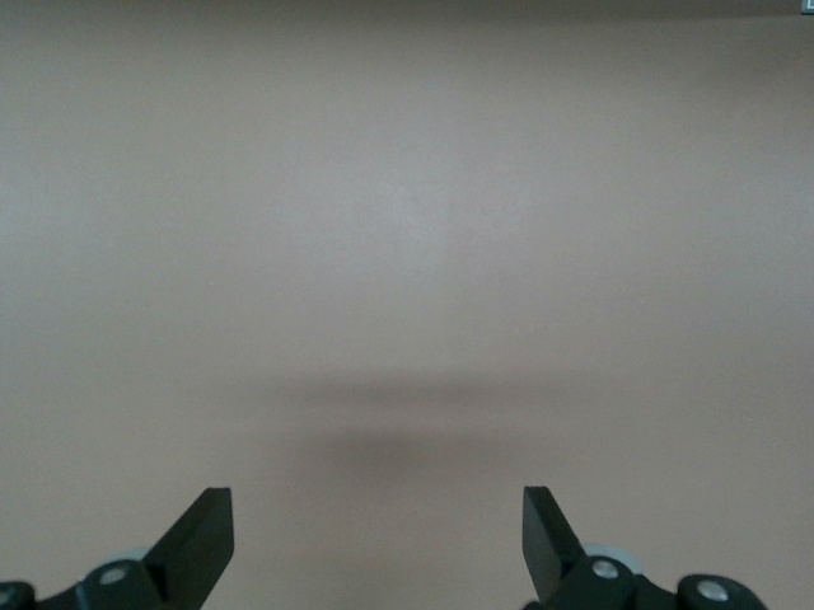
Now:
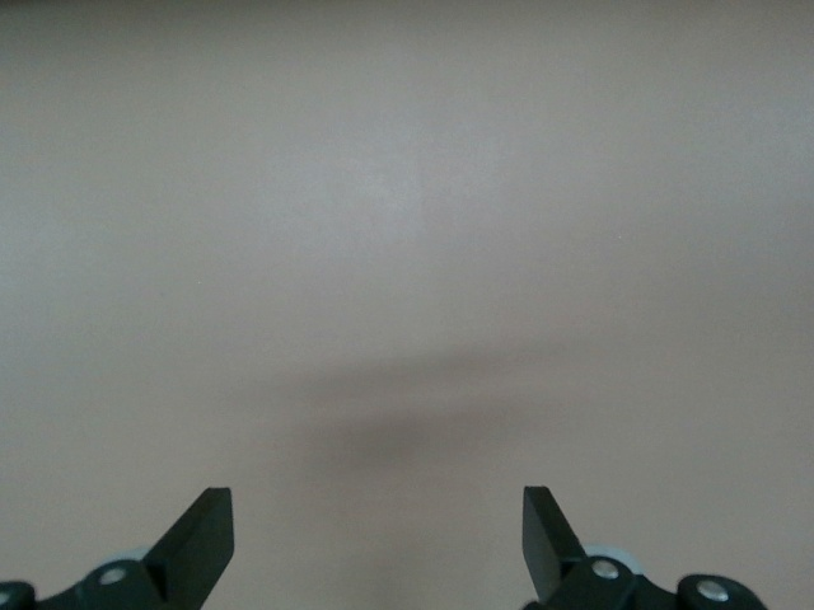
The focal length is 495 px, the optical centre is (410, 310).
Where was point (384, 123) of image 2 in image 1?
[422, 153]
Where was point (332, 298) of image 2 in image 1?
[341, 319]
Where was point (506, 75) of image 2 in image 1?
[552, 123]
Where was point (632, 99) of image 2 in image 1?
[676, 166]
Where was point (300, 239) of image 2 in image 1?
[319, 255]
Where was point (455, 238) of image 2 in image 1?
[476, 278]
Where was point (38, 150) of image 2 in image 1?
[76, 128]
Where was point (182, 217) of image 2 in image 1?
[205, 215]
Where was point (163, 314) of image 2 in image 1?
[169, 309]
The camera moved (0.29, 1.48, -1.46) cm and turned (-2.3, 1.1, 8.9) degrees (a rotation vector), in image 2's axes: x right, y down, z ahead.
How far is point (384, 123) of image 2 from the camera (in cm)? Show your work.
Same point in image 1: (422, 153)
Lens distortion: small
Without the rotation = (422, 153) rotated by (2.3, -1.1, -8.9) degrees = (386, 132)
Parallax in y = 132 - 123 = 9 px, too small to triangulate
Depth ≈ 55.1 cm
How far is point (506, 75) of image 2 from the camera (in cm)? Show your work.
Same point in image 1: (552, 123)
Lens distortion: small
Without the rotation = (552, 123) rotated by (2.3, -1.1, -8.9) degrees = (512, 82)
Parallax in y = 82 - 75 = 7 px, too small to triangulate
Depth ≈ 54.4 cm
